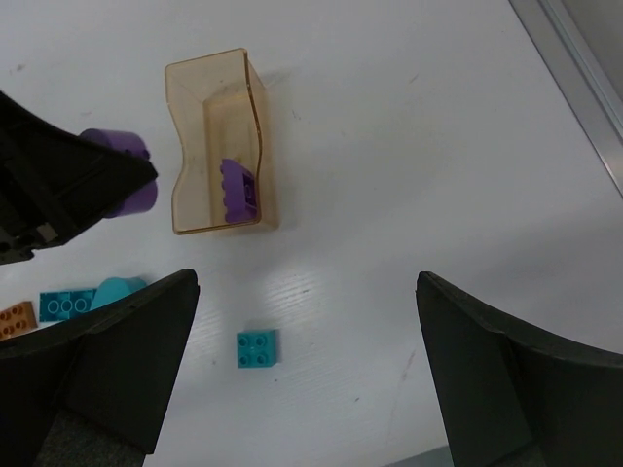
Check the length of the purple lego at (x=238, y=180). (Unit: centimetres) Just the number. 5.6
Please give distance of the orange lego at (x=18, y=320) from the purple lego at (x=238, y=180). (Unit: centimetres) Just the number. 29.0
